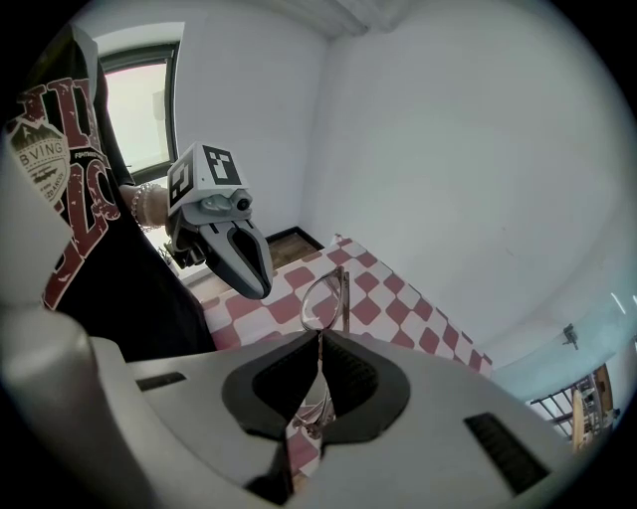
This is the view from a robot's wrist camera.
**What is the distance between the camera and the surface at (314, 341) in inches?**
3.8 inches

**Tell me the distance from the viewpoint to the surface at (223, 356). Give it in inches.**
2.3 inches

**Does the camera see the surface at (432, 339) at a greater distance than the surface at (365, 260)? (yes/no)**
no

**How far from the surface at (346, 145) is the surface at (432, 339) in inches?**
49.5 inches

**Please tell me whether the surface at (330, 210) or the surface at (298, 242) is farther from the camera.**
the surface at (298, 242)

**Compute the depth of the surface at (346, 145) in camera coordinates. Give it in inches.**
38.7 inches

